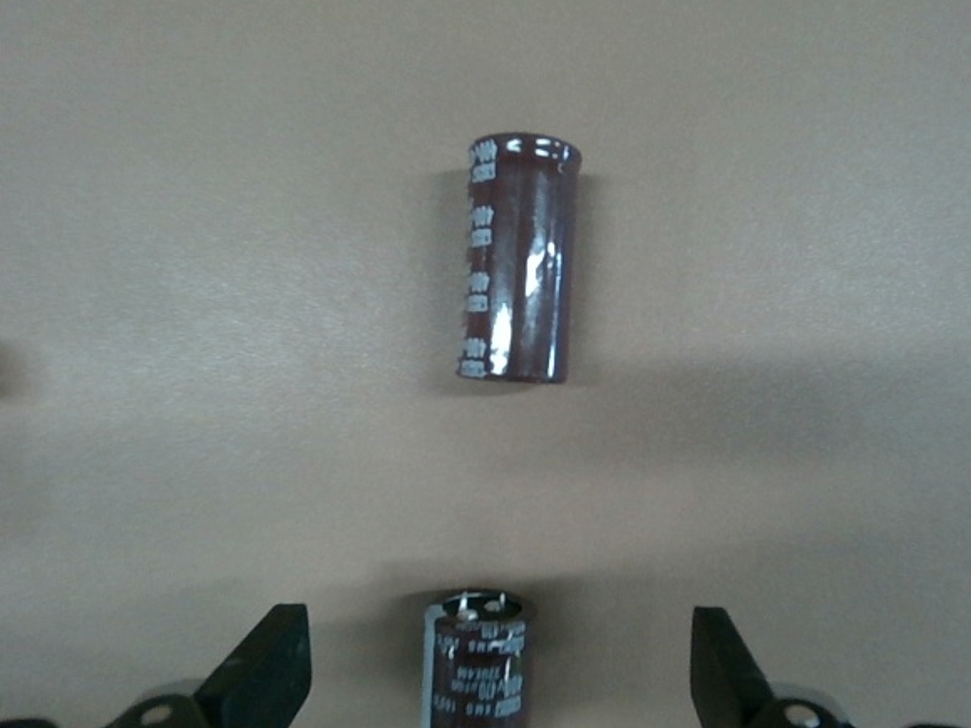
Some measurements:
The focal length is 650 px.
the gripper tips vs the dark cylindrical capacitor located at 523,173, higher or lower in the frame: lower
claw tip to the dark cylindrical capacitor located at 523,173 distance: 12 cm
